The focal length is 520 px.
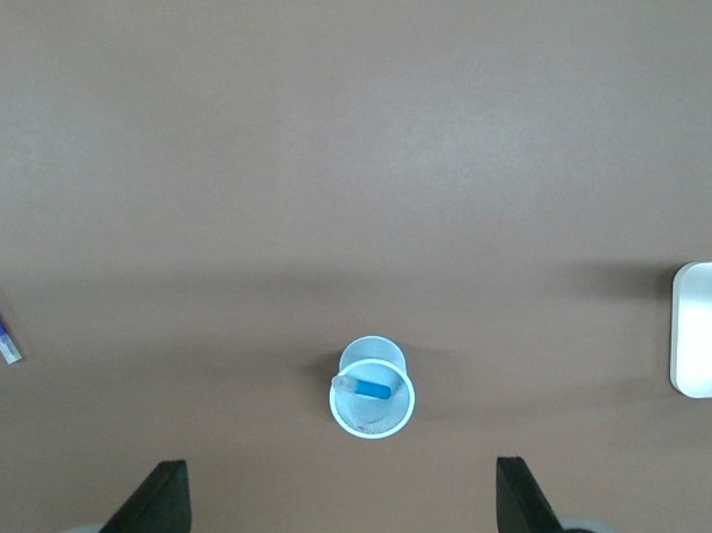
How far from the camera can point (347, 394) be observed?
1.932 ft

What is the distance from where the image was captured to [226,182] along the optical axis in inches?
24.59

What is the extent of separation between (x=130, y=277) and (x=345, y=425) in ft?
1.044

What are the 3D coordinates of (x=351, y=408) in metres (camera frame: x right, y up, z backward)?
(-0.004, -0.160, -0.587)

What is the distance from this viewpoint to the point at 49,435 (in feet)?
2.219

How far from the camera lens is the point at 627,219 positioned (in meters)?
0.609

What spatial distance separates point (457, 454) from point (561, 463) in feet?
0.443

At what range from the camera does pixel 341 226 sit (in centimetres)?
62.5

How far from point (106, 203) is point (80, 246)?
62 mm

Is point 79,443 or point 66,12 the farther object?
point 79,443

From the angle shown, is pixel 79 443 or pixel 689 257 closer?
pixel 689 257

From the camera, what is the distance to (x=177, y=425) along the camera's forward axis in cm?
66.8

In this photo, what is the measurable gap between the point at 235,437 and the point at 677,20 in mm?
723

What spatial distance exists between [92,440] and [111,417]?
0.136 ft

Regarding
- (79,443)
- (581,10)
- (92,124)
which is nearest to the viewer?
(581,10)

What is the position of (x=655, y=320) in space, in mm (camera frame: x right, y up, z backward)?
(369, -66, -624)

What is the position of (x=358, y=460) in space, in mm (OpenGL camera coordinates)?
(4, -249, -664)

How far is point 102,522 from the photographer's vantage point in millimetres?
690

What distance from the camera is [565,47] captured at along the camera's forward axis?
58.8 cm

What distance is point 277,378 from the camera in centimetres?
65.4

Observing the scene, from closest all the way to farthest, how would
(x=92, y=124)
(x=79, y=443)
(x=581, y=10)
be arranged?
(x=581, y=10), (x=92, y=124), (x=79, y=443)

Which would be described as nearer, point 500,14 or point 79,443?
point 500,14

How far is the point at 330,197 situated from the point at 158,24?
10.81 inches
